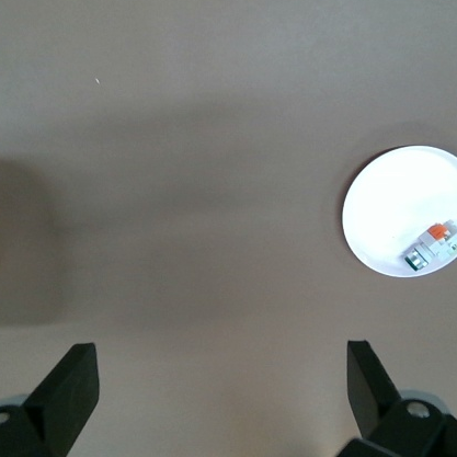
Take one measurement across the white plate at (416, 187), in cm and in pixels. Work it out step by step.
Actual size ≈ 18.2 cm
Opposite edges: (412, 146), (412, 276)
Apparent size = 276 - 146 = 130 px
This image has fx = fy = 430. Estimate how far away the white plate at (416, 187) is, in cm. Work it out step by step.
Depth = focal length × actual size / apparent size = 430 × 18.2 / 130 = 60.2 cm
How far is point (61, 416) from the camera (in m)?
0.121
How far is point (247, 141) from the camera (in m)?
0.558
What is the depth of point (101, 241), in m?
0.598
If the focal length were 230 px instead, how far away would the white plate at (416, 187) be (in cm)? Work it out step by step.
Depth = focal length × actual size / apparent size = 230 × 18.2 / 130 = 32.2 cm
